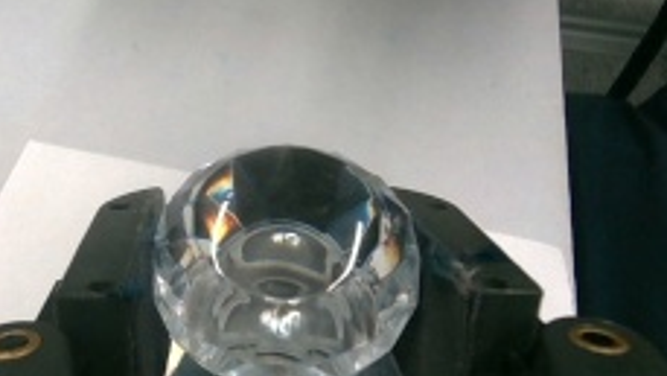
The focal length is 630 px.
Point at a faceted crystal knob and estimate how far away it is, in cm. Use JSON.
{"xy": [304, 252], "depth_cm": 8.1}
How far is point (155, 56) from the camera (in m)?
0.187
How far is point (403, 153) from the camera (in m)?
0.169
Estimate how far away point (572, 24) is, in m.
1.123
